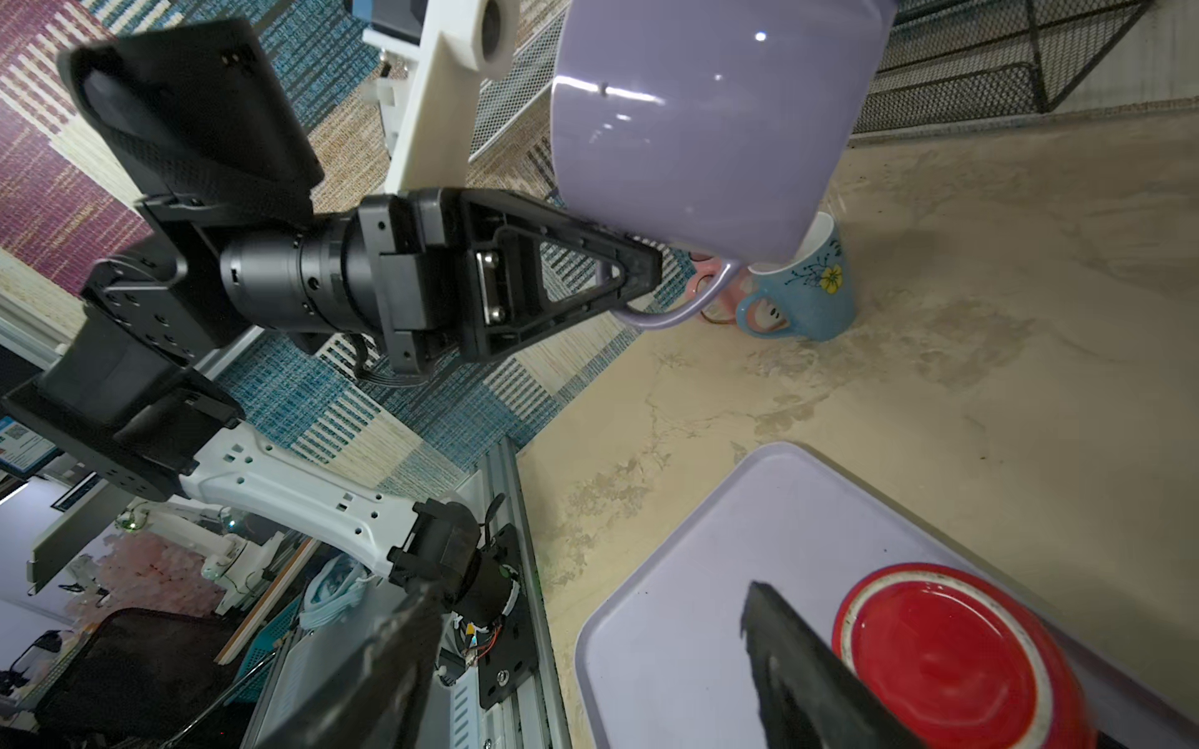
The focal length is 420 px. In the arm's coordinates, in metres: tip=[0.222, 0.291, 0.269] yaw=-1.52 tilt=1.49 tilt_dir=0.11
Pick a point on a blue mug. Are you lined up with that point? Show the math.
Blue mug: at (804, 292)
Where the gripper would land if lowered vertically: below the image
Gap right in the image ≈ 0.127 m
Gap up in the image ≈ 0.316 m
Image right, in the arm's axes = (cos(yaw), sin(yaw)) = (cos(-1.52), sin(-1.52)) = (0.051, -0.999)
Image up, in the arm's axes = (-sin(yaw), cos(yaw)) = (0.999, 0.051)
Move = gap right × image right + gap up × image up = 0.127 × (0.051, -0.999) + 0.316 × (0.999, 0.051) = (0.322, -0.111) m
Goal = tip + move = (0.222, 0.291) + (0.322, -0.111) = (0.544, 0.180) m
Distance to move = √(0.322² + (-0.111)²) = 0.341 m
Lined up (within 0.02 m)? 0.341 ≥ 0.02, so no
